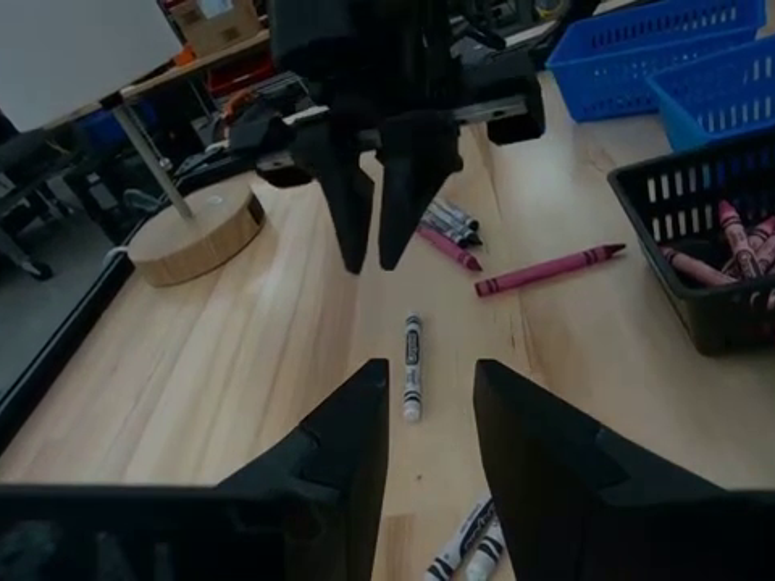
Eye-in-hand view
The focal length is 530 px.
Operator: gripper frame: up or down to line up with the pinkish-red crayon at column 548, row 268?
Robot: The gripper should go down.
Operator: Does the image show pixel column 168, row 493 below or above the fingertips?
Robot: In the image, pixel column 168, row 493 is below the fingertips.
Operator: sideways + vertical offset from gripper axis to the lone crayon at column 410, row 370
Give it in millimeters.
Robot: Go 1 mm right and 86 mm down.
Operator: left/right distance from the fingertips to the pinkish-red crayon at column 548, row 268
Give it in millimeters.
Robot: I'd say 86 mm right.
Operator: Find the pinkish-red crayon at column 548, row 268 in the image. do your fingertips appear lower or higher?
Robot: The fingertips are lower in the image.
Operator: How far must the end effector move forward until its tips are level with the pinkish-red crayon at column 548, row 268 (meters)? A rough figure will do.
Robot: Close to 0.21 m.
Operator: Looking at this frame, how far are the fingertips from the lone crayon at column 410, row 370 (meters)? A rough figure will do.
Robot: Close to 0.19 m.
